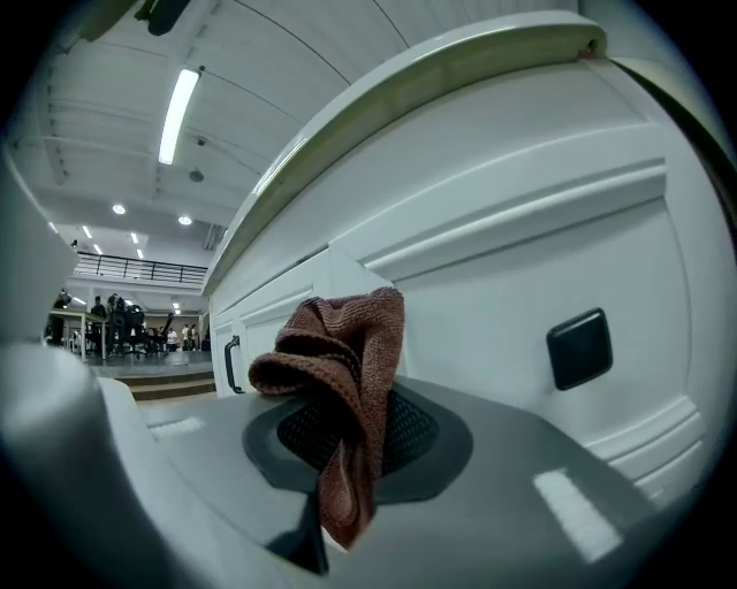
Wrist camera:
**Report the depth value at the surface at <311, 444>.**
Around 6.5 cm.

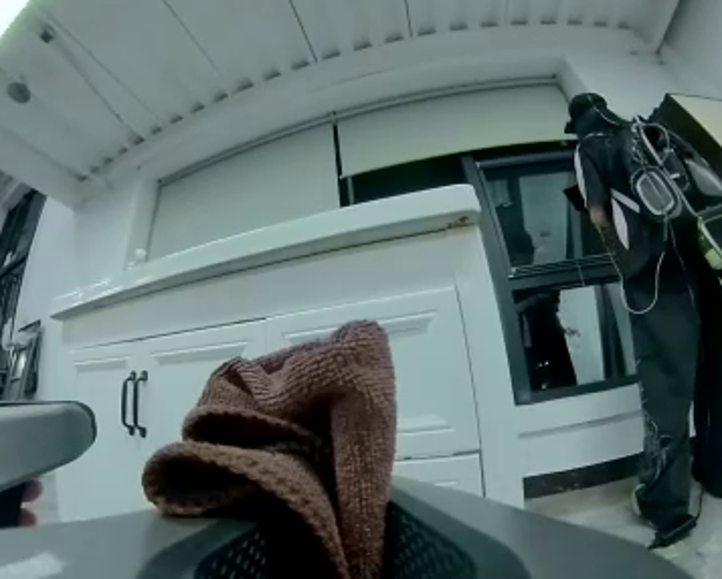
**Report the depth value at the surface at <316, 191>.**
Around 208.1 cm.

